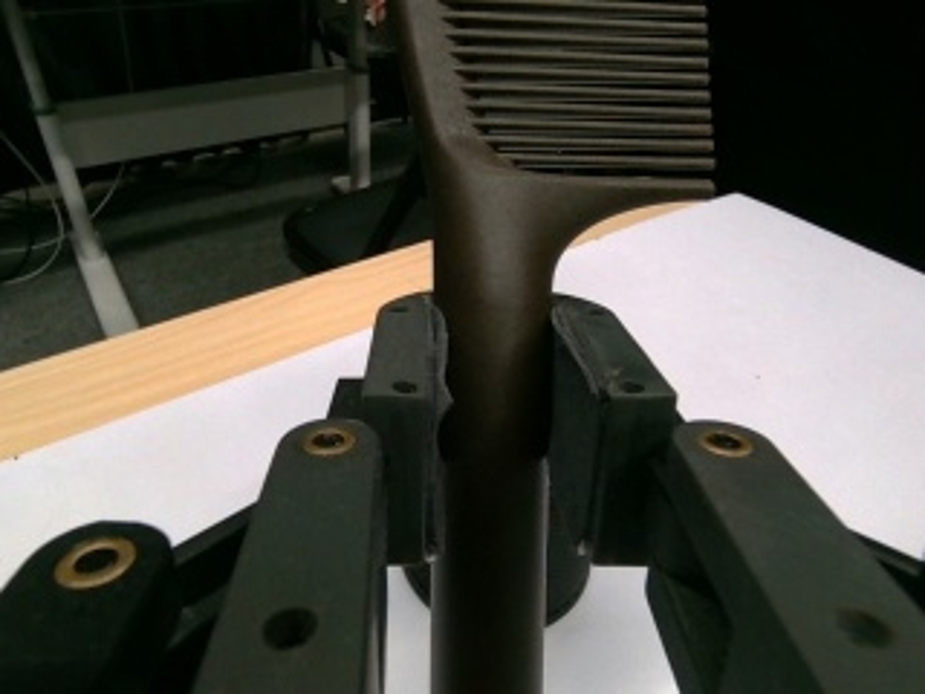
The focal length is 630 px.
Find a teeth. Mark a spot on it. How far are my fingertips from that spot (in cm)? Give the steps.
Where the fingertips would meet: at (501, 389), depth ≈ 11.4 cm
Teeth: at (582, 73), depth ≈ 10.6 cm
Ahead = object depth − fingertip depth = 10.6 − 11.4 = -0.8 cm
Right of the fingertips ≈ 1.3 cm
Down from the fingertips ≈ -5.4 cm
Distance = √(ahead² + right² + down²) = √((-0.8)² + 1.3² + (-5.4)²) = 5.6 cm
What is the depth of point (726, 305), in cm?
43.6
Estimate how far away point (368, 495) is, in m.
0.06
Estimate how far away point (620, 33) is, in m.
0.11
